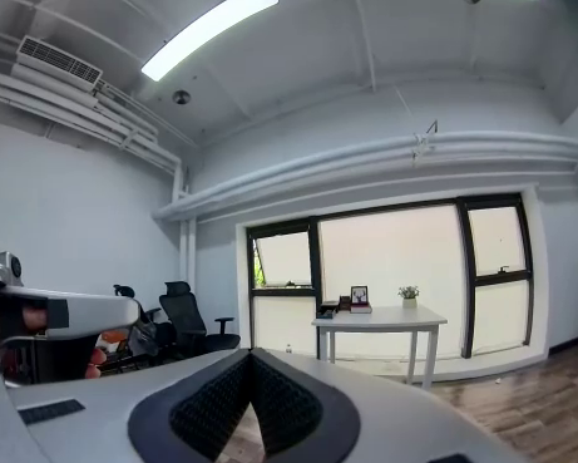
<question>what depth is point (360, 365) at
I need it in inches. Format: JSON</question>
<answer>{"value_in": 70.5}</answer>
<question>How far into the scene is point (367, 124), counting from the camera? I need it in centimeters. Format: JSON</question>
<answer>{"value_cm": 190.9}</answer>
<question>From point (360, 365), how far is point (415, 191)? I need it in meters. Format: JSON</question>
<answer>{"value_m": 1.896}</answer>
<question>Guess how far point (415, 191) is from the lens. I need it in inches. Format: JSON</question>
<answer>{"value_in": 69.0}</answer>
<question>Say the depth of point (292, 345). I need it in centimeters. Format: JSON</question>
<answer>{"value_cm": 214.2}</answer>
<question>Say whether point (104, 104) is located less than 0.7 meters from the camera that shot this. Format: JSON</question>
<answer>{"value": false}</answer>
